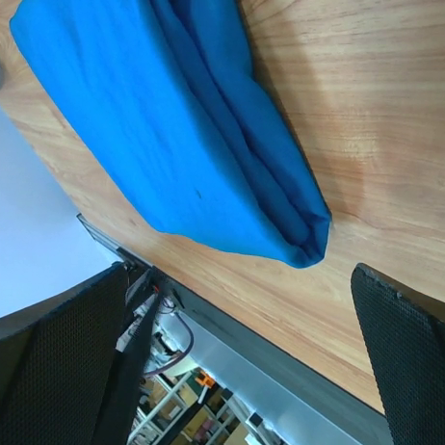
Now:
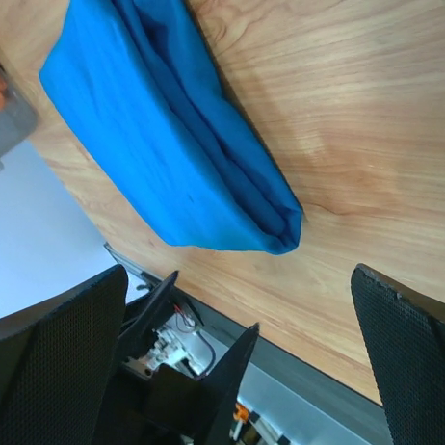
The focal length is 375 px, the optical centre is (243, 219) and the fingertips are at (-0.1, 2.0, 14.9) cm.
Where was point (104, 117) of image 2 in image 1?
[93, 83]
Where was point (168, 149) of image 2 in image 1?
[177, 136]
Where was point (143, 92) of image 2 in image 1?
[154, 65]
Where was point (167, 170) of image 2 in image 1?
[170, 157]
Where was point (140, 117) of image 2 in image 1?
[143, 92]
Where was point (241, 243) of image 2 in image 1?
[256, 249]
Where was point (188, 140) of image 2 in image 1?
[208, 128]
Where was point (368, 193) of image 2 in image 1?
[424, 211]
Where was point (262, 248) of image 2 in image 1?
[283, 259]
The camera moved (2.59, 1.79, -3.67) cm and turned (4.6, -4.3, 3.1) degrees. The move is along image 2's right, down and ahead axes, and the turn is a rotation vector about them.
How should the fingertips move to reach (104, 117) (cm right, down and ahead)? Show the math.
Same point in image 1: (93, 83)
Lens distortion: small
Without the rotation = (93, 83) rotated by (-4.6, 4.3, -3.1) degrees = (122, 126)
Disparity in x = 122 - 104 = 18 px
Pixels from centre = 122 - 243 = -121 px
Depth = (focal length · move right - pixels from centre · move ahead) / disparity = (375 · 2.59 - (-121) · (-3.67)) / 18 = (971.25 - 444.07) / 18 = 527.18 / 18 = 29.3 cm
Right of the camera = (x - centre x) · depth / focal length = (104 - 243) · 29.3 / 375 = -10.9 cm
Down from the camera = (y - centre y) · depth / focal length = (117 - 219) · 29.3 / 375 = -8.0 cm
From the fingertips = (right, down, depth) - fingertips = (-10.9, -8.0, 29.3) - (-0.1, 2.0, 14.9) = (-10.8, -10.0, 14.4) cm
Between the fingers? no
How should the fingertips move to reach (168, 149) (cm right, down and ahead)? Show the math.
Same point in image 1: (177, 136)
Lens distortion: small
Without the rotation = (177, 136) rotated by (-4.6, 4.3, -3.1) degrees = (203, 171)
Disparity in x = 203 - 168 = 35 px
Pixels from centre = 203 - 243 = -40 px
Depth = (focal length · move right - pixels from centre · move ahead) / disparity = (375 · 2.59 - (-40) · (-3.67)) / 35 = (971.25 - 146.8) / 35 = 824.45 / 35 = 23.6 cm
Right of the camera = (x - centre x) · depth / focal length = (168 - 243) · 23.6 / 375 = -4.7 cm
Down from the camera = (y - centre y) · depth / focal length = (149 - 219) · 23.6 / 375 = -4.4 cm
From the fingertips = (right, down, depth) - fingertips = (-4.7, -4.4, 23.6) - (-0.1, 2.0, 14.9) = (-4.6, -6.4, 8.7) cm
Between the fingers? no
